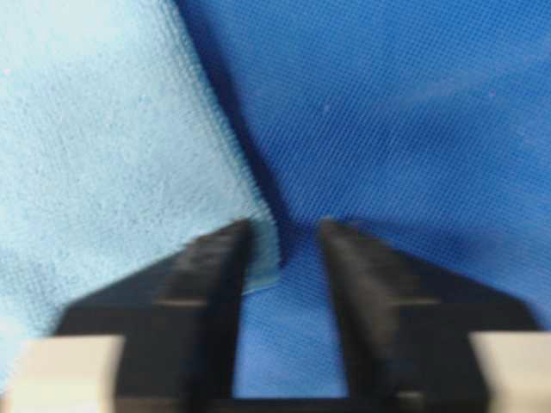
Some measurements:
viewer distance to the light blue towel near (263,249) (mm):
169
